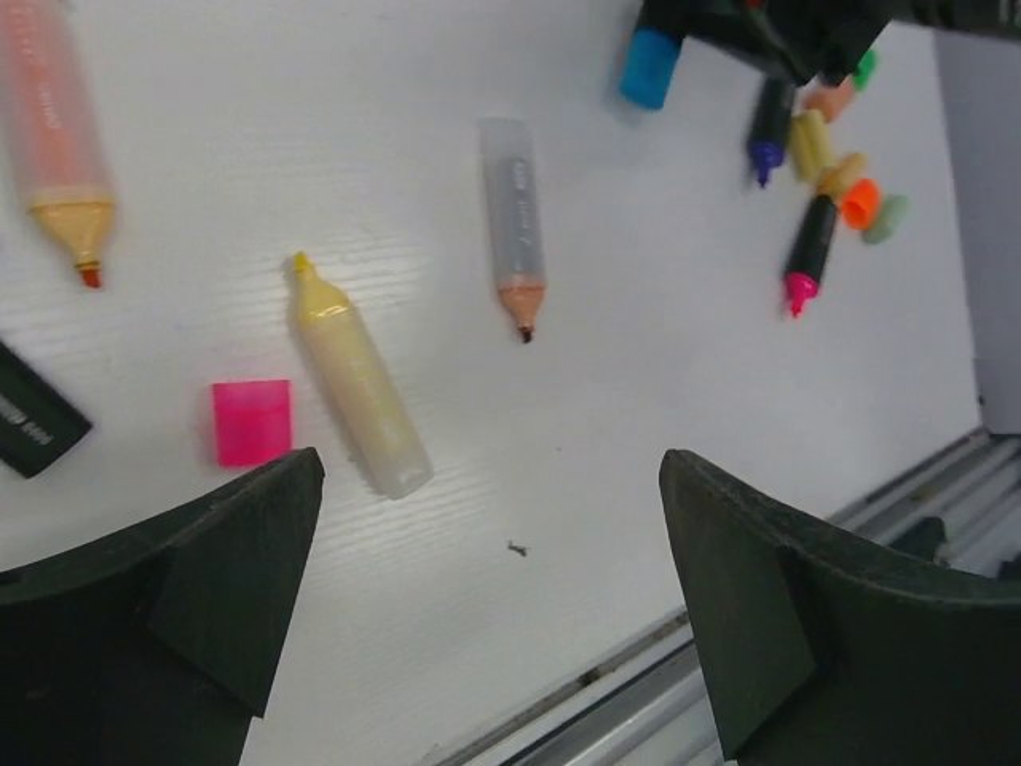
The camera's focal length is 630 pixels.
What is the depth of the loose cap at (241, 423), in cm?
21.0
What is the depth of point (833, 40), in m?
0.272
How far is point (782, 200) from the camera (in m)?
0.416
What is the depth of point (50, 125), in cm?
18.9
